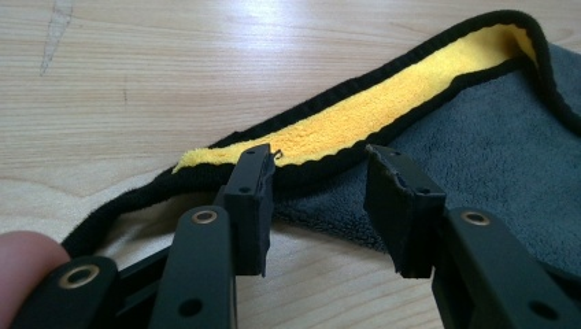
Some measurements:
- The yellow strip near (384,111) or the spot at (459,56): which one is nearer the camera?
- the yellow strip near (384,111)
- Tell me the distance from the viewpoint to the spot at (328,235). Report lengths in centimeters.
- 12.6 cm
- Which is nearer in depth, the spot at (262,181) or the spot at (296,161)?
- the spot at (262,181)
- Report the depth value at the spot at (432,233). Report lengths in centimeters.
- 7.5 cm
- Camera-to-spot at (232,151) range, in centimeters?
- 12.5 cm
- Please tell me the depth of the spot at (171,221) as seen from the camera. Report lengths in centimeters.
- 11.0 cm
